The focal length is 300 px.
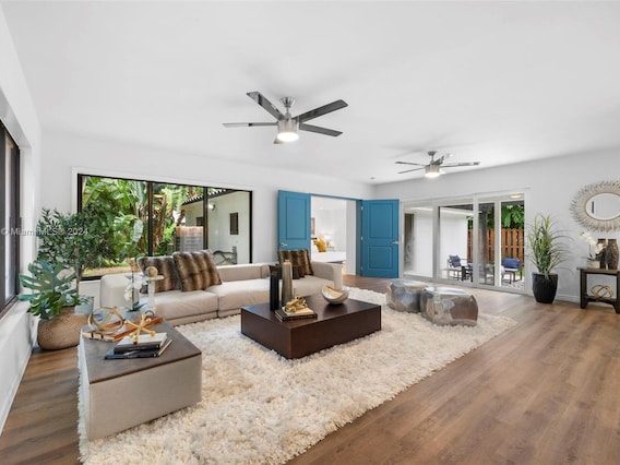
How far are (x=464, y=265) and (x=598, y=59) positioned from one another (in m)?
5.01

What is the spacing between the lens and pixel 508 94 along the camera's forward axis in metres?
2.97

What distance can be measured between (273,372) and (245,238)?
3.78 metres

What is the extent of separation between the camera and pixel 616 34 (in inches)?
83.9

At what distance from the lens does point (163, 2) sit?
1755 millimetres

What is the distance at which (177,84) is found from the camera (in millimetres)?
2705

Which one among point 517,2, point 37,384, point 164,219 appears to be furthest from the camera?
point 164,219

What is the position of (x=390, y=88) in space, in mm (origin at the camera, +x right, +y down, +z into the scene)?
(733, -1321, 2826)

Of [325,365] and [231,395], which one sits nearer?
[231,395]

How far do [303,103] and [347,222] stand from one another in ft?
18.1

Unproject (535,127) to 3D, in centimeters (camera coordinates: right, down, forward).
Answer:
(278, -130, 387)

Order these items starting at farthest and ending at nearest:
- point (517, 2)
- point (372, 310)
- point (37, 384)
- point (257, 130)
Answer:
point (257, 130) > point (372, 310) > point (37, 384) > point (517, 2)

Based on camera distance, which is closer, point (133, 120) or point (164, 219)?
point (133, 120)

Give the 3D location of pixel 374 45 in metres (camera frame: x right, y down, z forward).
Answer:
(0.46, -1.33, 2.18)

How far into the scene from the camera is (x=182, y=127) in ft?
12.3

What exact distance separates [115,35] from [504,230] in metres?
6.85

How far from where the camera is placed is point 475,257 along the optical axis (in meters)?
6.52

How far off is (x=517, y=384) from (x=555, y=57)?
2498 mm

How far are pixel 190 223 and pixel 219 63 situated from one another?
3426 millimetres

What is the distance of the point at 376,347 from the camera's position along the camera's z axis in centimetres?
293

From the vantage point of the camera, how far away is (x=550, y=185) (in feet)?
18.1

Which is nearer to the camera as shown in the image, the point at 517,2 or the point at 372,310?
the point at 517,2

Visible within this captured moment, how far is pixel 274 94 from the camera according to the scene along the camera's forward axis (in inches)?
113
